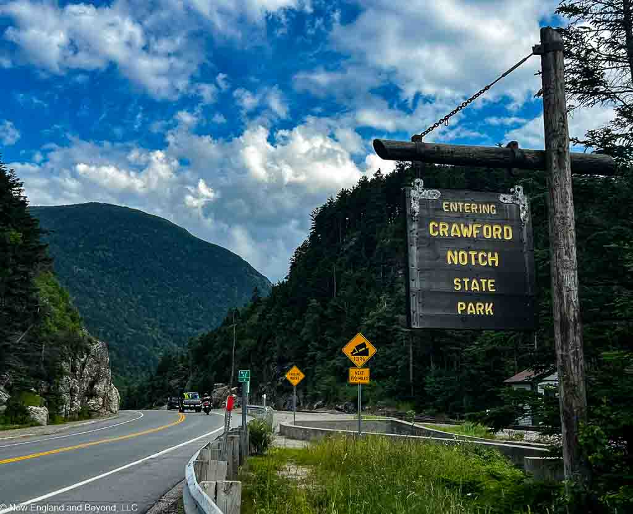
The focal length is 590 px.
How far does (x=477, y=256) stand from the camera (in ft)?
24.6

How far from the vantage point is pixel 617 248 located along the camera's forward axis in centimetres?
1233

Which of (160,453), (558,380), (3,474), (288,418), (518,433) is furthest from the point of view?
(288,418)

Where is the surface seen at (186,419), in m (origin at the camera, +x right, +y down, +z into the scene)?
(-9.74, 12.12, 44.44)

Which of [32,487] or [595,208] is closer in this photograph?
[32,487]

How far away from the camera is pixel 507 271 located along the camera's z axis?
298 inches

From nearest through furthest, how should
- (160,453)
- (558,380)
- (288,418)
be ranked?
1. (558,380)
2. (160,453)
3. (288,418)

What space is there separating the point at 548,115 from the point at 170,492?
28.5 ft

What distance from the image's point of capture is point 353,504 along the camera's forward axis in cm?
751

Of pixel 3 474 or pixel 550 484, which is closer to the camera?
pixel 550 484

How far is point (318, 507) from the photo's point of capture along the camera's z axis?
7.87m

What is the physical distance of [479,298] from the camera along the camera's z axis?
7395 millimetres

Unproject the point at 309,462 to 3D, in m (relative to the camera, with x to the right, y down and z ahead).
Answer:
(-0.15, 4.48, 12.91)

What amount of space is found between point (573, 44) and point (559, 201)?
14.5 meters

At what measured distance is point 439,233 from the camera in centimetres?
740

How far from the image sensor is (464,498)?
26.9 feet

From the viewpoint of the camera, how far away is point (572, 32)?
1973cm

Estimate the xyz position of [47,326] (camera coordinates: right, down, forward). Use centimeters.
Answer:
(-2250, 579, 4962)

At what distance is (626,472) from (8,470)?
12.0m

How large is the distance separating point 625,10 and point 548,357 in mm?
14059

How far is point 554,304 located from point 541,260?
742 centimetres

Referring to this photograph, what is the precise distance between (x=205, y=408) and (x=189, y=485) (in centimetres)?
5462

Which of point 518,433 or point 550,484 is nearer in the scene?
point 550,484
